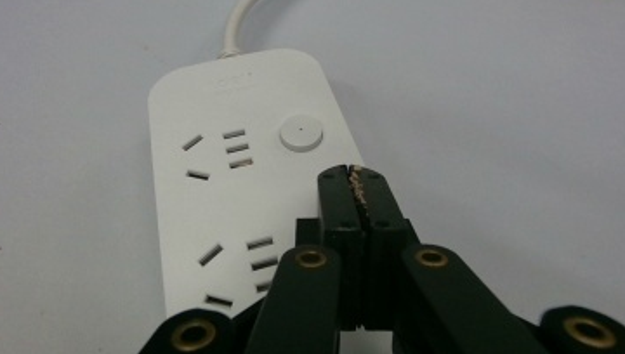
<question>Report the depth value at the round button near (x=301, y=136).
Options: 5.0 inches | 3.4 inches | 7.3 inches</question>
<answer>5.0 inches</answer>
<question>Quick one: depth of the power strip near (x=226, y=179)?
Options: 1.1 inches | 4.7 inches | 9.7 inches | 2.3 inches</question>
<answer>4.7 inches</answer>
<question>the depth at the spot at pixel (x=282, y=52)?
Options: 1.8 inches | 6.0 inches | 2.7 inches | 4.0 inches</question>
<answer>6.0 inches</answer>
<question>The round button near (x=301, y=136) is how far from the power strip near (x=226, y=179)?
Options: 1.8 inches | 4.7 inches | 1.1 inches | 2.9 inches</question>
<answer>1.1 inches</answer>
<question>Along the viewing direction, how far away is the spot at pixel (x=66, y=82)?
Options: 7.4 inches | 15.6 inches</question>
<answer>7.4 inches</answer>
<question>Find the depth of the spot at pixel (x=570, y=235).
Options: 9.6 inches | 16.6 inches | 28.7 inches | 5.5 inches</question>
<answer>5.5 inches</answer>
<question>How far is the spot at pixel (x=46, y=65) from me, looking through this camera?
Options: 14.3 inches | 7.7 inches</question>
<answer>7.7 inches</answer>
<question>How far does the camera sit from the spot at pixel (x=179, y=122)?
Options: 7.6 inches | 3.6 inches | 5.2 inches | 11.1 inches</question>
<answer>5.2 inches</answer>
